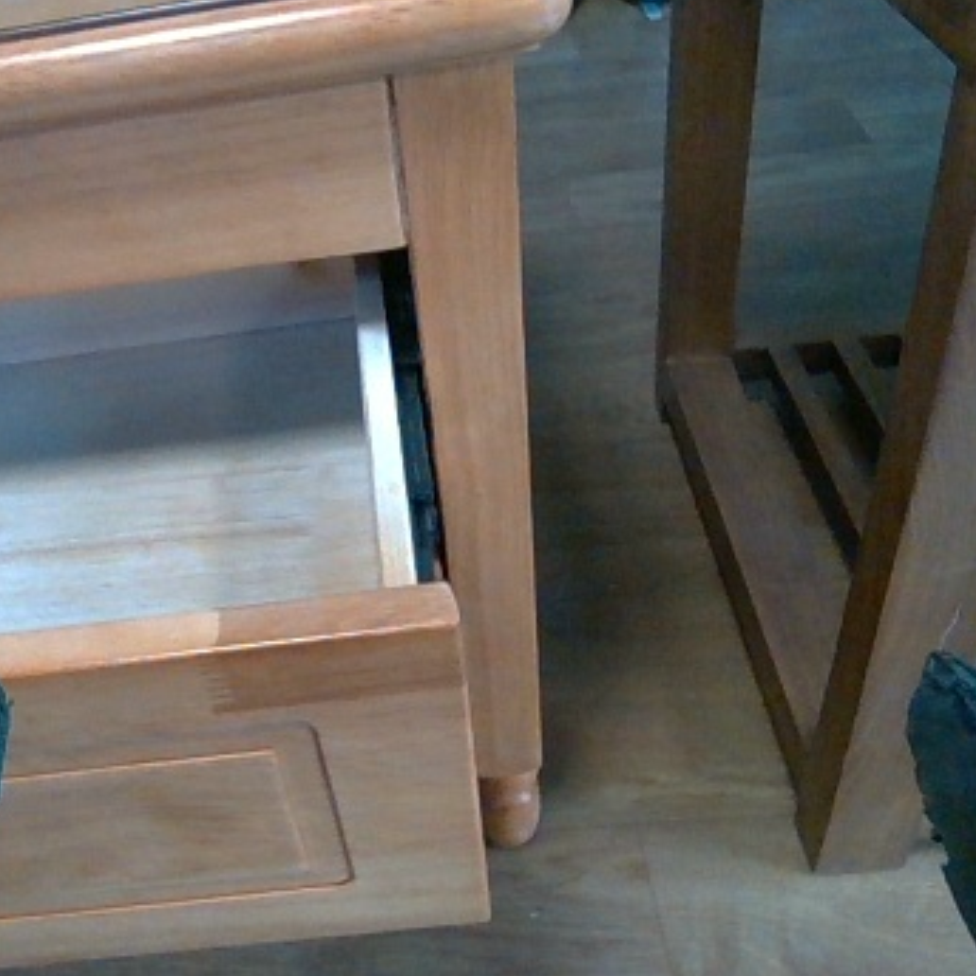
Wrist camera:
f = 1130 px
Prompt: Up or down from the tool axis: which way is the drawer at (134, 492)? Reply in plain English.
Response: Shift down.

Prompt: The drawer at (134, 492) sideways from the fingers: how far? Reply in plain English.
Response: I'd say 9.2 cm left.

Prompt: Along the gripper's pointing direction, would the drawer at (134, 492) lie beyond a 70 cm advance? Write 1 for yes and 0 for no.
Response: 0

